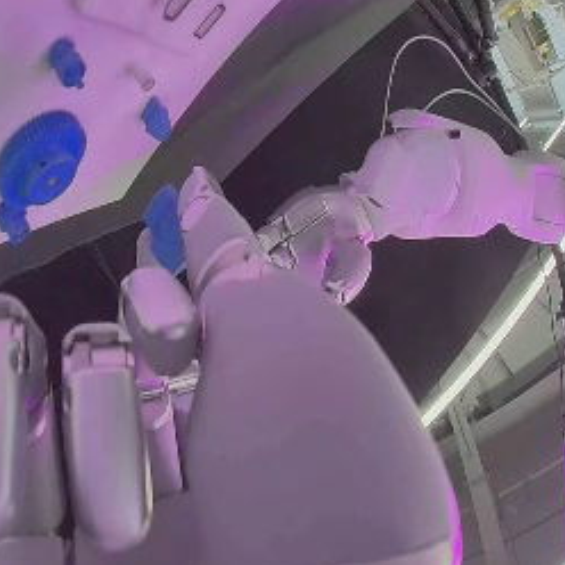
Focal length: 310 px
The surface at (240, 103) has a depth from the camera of 37.4 cm.
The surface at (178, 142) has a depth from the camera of 32.8 cm.
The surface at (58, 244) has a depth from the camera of 27.2 cm.
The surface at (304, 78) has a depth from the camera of 48.5 cm.
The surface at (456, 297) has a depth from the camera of 125.2 cm.
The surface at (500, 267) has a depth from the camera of 130.3 cm.
